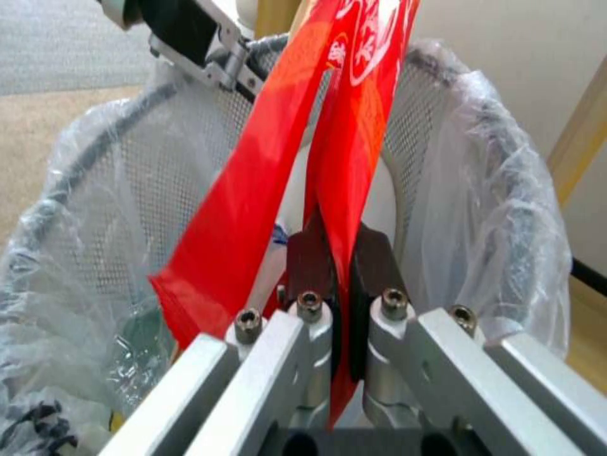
1. Looking at this photo, what's the depth of the red wrapper seen at 341,101? Answer in a sentence.
It's about 11.9cm away.
2. distance from camera to point 200,18? Tell me briefly.
Somewhere near 19.8cm.
3. Compare point 551,132 with point 358,78: which one is closer to the camera? Answer in a sentence.
Point 358,78 is the nearer one.
4. Which is farther away in this picture, point 549,69 or point 318,208? Answer in a sentence.
It would be point 549,69.
5. Could you check if point 568,90 is closer to the camera than 60cm?
No
6. Distance of point 292,112 from camera < 25cm?
Yes
7. Give an estimate of the distance between point 358,78 and the red wrapper seen at 341,101. Answer in a sentence.
They're about 0.9cm apart.
